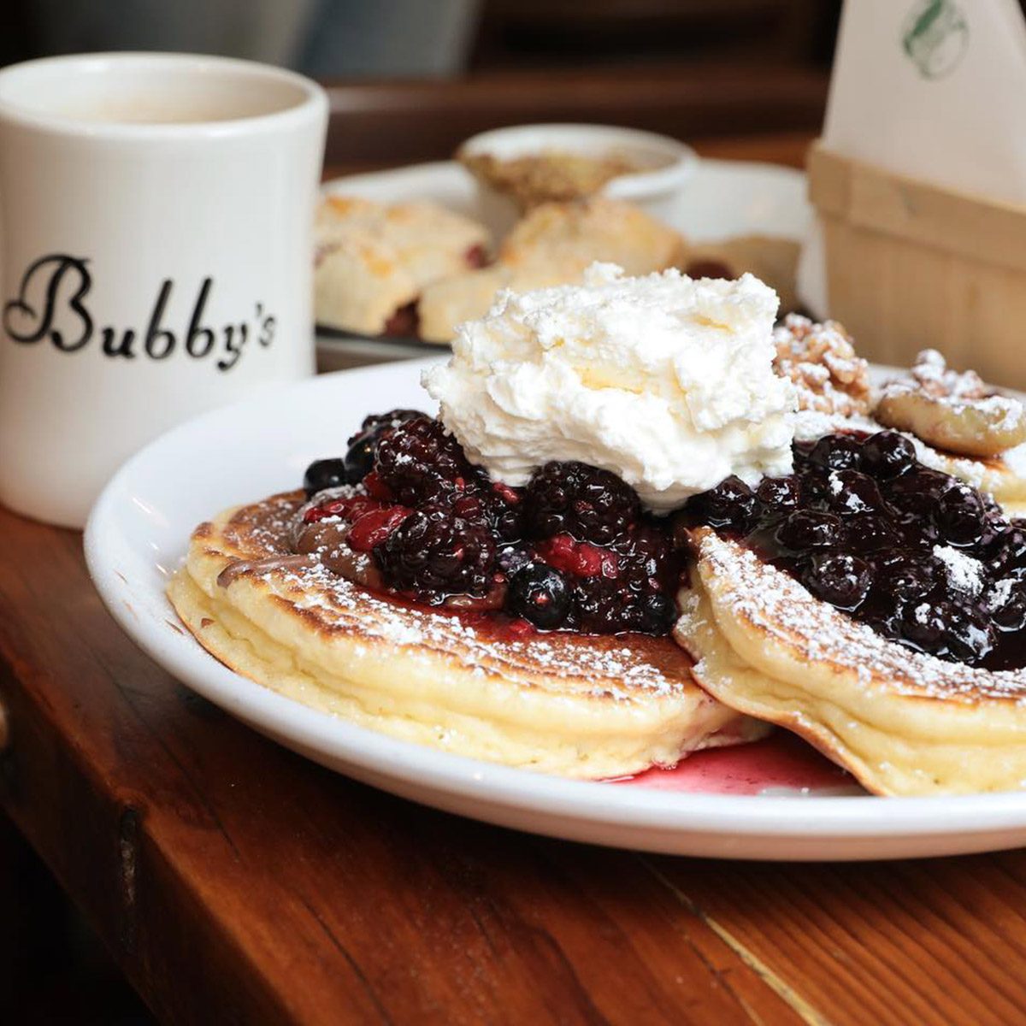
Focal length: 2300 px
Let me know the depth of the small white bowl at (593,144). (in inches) 31 inches or so.
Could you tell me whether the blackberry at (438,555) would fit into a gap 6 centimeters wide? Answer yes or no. Yes.
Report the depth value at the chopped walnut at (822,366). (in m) Around 0.49 meters.
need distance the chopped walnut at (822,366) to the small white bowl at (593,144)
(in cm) Roughly 31 centimeters.
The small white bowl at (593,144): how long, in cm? I'd guess 8 centimeters.
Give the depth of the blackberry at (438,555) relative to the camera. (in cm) It's roughly 42 centimeters from the lens.
